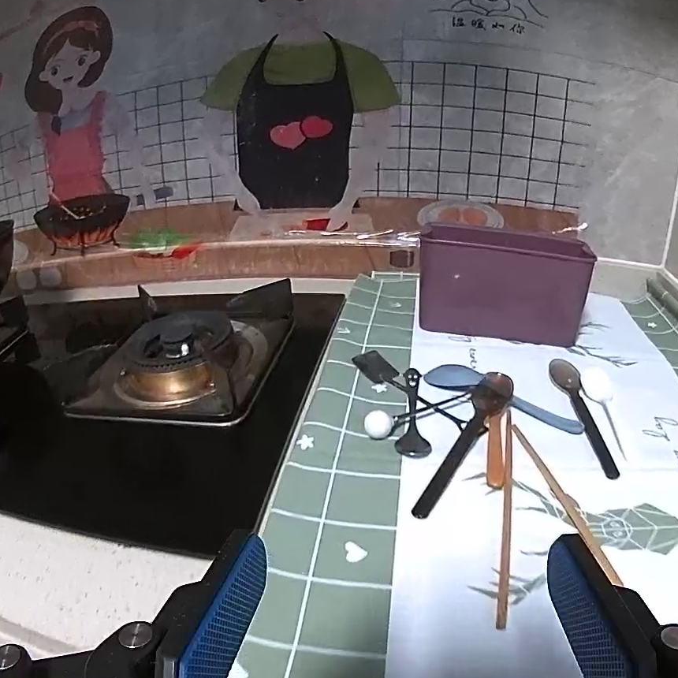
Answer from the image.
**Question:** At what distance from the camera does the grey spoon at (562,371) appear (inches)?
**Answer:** 18.1 inches

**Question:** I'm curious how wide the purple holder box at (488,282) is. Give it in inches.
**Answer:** 7.1 inches

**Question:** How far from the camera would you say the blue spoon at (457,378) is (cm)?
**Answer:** 43.9 centimeters

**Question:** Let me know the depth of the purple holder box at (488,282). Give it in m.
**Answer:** 0.492 meters

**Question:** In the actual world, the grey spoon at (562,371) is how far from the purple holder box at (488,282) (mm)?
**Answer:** 121 millimeters

